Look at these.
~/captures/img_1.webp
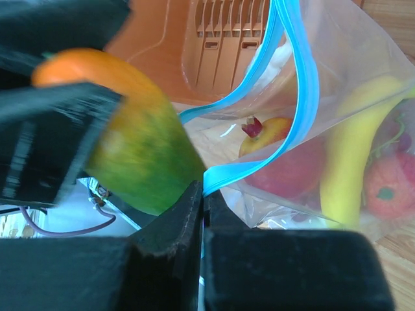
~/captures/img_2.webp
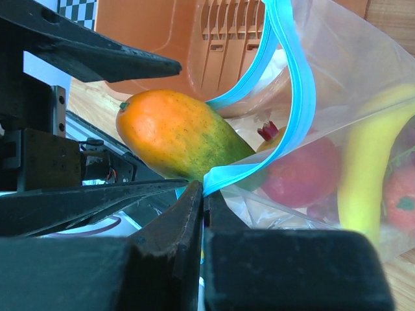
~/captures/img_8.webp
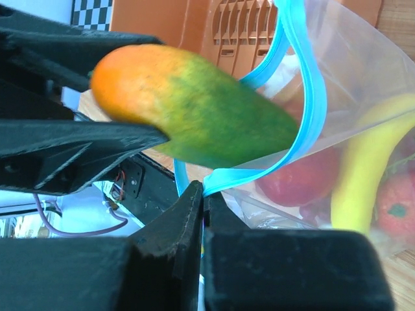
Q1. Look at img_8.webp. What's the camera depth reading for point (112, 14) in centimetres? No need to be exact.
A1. 37 centimetres

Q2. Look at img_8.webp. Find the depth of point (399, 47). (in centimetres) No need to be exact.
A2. 28 centimetres

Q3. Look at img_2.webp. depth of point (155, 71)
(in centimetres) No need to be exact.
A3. 19 centimetres

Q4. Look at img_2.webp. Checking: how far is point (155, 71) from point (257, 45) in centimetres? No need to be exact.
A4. 22 centimetres

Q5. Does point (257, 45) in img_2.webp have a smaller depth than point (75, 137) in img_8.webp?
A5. No

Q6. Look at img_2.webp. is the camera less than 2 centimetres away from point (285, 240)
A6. No

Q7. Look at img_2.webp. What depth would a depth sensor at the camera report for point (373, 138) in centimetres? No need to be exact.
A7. 21 centimetres

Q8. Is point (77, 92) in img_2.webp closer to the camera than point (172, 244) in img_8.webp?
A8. No

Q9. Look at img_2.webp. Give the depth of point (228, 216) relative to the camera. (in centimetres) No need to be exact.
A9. 10 centimetres

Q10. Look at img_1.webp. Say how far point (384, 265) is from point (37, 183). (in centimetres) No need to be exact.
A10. 33 centimetres

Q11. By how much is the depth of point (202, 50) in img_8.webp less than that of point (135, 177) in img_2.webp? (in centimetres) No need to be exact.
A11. 12 centimetres

